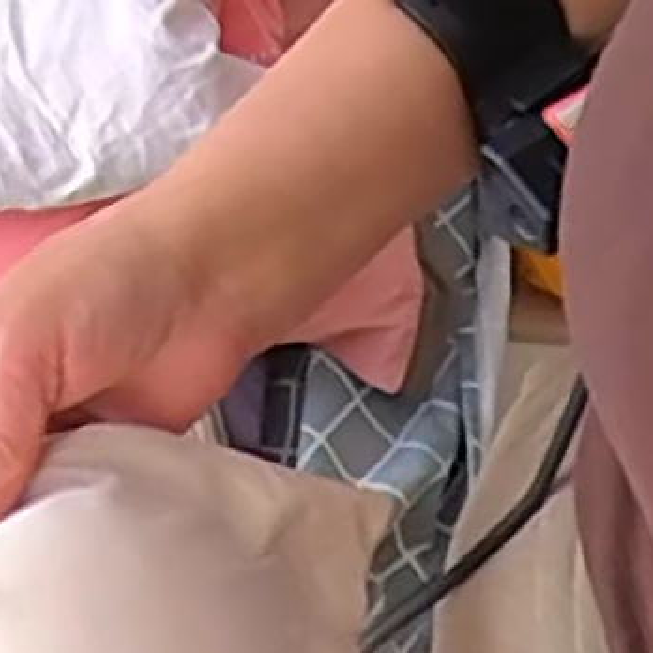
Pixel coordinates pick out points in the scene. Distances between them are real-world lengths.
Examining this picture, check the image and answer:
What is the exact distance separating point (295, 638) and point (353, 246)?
0.365 ft

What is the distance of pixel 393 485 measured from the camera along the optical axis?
822 mm

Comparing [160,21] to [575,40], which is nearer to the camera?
[575,40]

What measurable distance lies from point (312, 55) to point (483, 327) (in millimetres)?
539

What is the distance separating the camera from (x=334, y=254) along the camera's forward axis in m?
0.398

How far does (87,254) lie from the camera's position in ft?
1.205

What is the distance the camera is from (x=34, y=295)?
36.3 centimetres

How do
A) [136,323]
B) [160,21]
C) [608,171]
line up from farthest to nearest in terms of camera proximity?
[160,21] → [136,323] → [608,171]

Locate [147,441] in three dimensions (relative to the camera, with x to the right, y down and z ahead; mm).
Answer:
(-50, 32, 384)

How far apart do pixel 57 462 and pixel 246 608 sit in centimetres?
6.4

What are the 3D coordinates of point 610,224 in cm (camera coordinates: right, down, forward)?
(4.8, -1.8, 24.1)

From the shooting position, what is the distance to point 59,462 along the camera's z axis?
1.214 feet

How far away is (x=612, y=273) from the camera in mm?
237

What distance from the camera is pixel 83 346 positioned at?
1.194ft

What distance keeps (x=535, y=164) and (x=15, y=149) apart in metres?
0.342

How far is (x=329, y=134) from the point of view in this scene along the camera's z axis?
39.3cm

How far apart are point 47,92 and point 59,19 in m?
0.036

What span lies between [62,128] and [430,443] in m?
0.332

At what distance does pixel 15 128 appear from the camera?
653mm

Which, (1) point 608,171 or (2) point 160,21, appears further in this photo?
(2) point 160,21

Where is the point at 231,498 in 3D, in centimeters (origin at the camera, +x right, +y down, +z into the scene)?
(-2.7, 4.8, 38.7)

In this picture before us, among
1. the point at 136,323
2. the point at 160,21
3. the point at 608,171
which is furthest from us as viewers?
the point at 160,21
